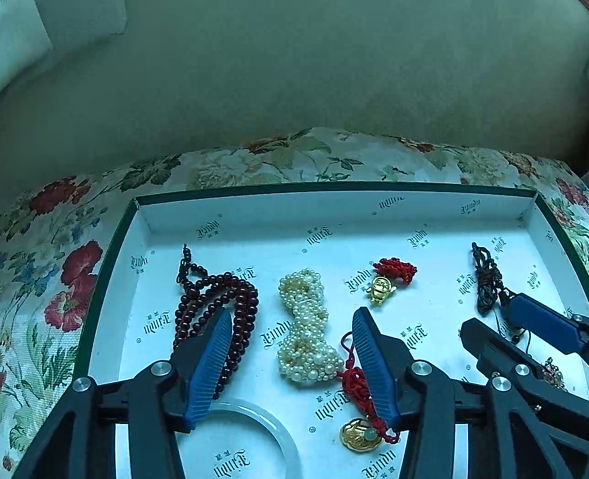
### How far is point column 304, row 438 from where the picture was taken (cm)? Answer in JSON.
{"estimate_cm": 11.1}

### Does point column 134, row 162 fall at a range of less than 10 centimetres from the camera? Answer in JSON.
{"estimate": false}

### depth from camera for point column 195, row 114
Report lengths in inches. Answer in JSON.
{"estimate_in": 12.5}

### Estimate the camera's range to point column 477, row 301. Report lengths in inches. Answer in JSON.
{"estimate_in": 6.1}

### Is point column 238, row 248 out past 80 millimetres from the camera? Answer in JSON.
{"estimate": true}

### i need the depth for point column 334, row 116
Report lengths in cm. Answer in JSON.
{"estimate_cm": 34.9}

